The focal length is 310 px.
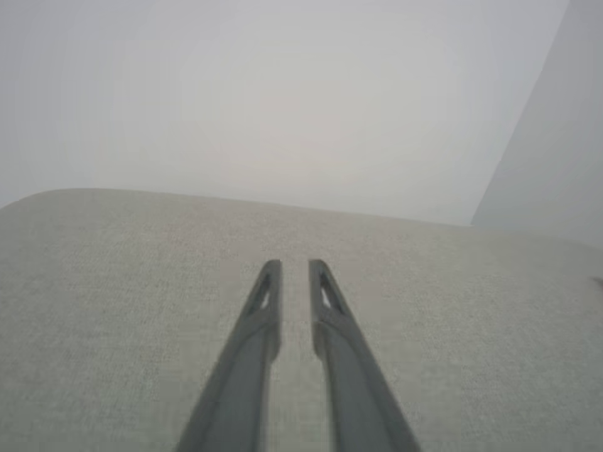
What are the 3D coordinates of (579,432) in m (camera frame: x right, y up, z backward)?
(0.213, -0.159, -0.229)

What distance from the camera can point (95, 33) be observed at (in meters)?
0.53

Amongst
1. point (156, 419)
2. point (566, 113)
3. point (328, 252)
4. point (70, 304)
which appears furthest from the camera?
point (566, 113)

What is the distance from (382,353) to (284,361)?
8.2 cm

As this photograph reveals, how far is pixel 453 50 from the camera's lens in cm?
59.2

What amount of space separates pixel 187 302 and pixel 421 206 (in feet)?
2.10

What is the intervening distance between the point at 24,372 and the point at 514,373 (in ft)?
1.23

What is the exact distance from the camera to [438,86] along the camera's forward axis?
2.044 feet

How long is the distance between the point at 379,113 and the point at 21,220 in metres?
0.62

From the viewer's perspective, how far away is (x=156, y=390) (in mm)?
205

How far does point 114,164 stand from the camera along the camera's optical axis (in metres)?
0.66

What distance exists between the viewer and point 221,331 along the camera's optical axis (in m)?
0.25

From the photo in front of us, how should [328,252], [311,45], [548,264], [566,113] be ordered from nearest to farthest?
[328,252] < [548,264] < [311,45] < [566,113]

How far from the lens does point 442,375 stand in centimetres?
24.9

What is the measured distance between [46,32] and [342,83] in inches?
21.75

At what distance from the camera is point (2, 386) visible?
0.626 feet

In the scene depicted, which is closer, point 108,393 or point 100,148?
point 108,393

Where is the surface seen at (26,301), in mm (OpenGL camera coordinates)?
(-231, -63, -252)

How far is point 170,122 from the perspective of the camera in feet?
2.04

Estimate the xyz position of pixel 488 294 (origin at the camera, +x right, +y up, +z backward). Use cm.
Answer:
(21.0, -7.7, -34.7)

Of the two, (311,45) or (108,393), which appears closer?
(108,393)

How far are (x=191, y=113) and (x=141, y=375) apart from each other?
1.752 ft

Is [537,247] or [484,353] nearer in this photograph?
[484,353]
